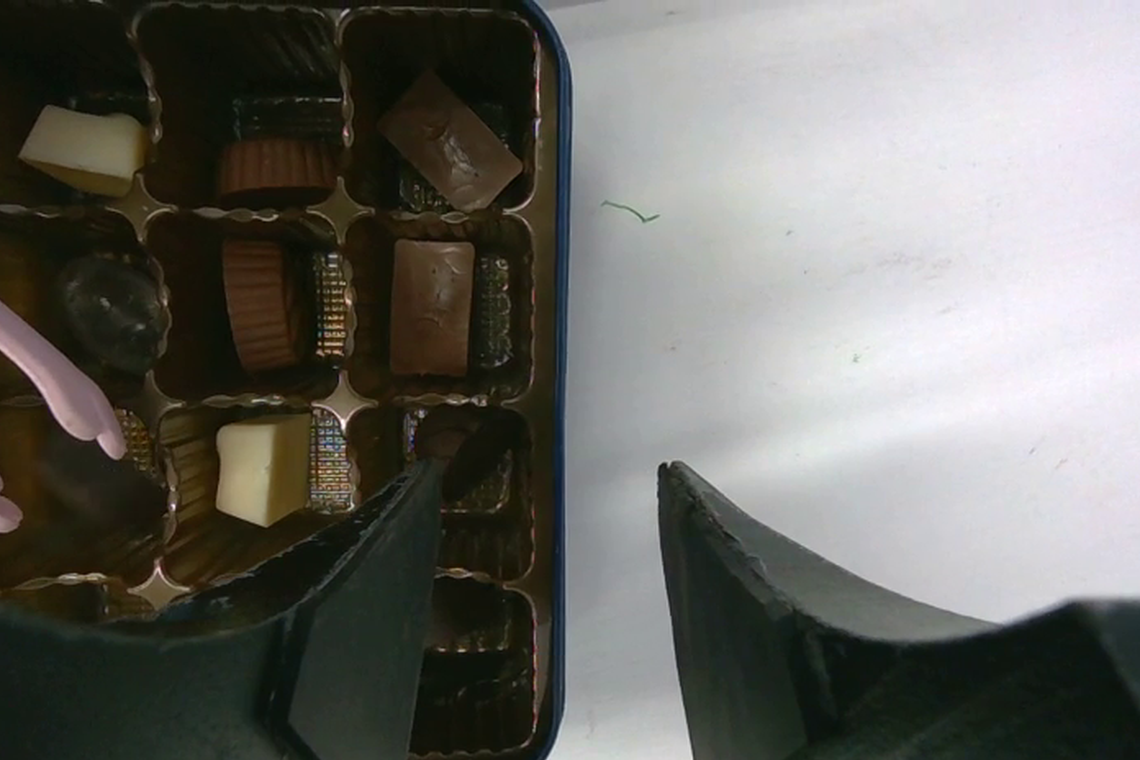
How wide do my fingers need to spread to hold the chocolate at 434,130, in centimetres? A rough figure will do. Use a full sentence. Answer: To grasp the chocolate at 434,130, the gripper must open about 2 centimeters.
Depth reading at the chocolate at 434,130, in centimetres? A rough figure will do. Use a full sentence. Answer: The picture puts the chocolate at 434,130 at a depth of 18 centimeters.
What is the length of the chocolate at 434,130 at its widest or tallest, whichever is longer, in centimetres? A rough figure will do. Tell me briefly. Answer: End to end, the chocolate at 434,130 spans about 3 centimeters.
